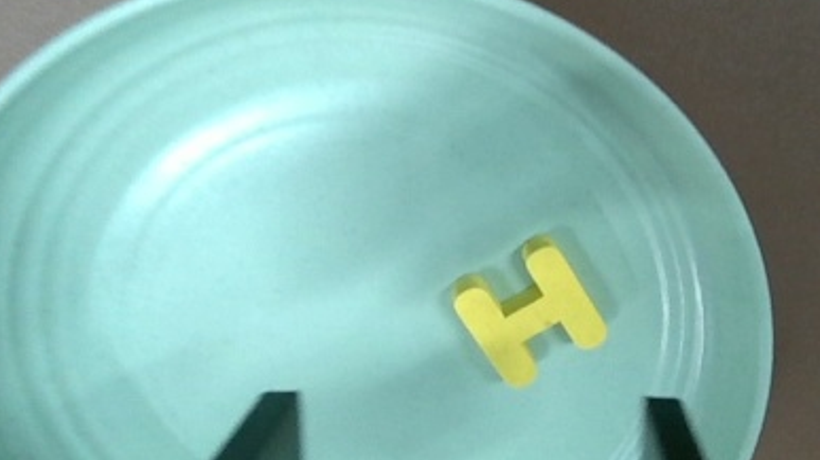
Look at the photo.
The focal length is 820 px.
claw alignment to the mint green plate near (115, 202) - Left: 3.5 inches, up: 1.8 inches.
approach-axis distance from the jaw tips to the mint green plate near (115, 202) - 1.5 inches.
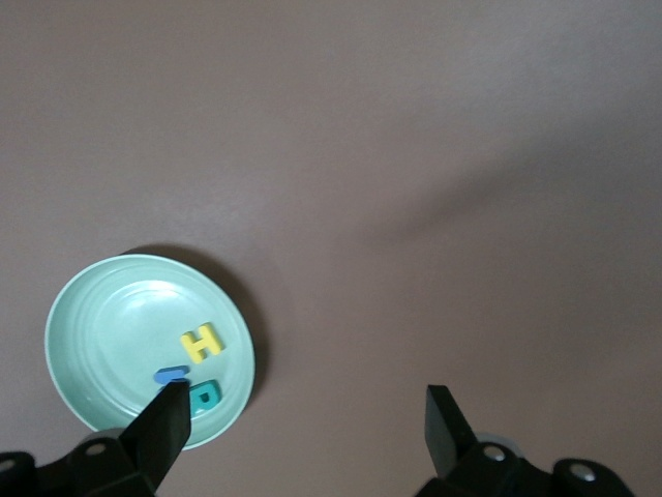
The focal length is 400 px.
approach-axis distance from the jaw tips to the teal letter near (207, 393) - 9.1 inches.
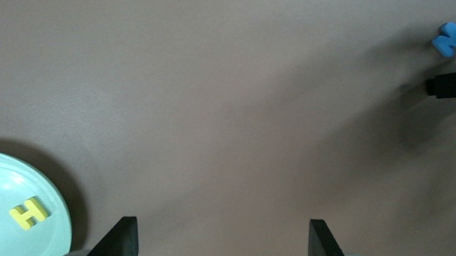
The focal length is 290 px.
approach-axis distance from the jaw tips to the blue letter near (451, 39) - 8.6 inches.
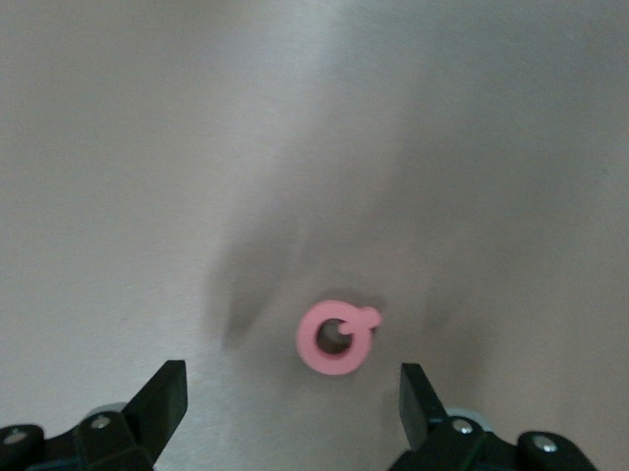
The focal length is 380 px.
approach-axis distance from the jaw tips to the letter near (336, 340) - 0.5 inches.
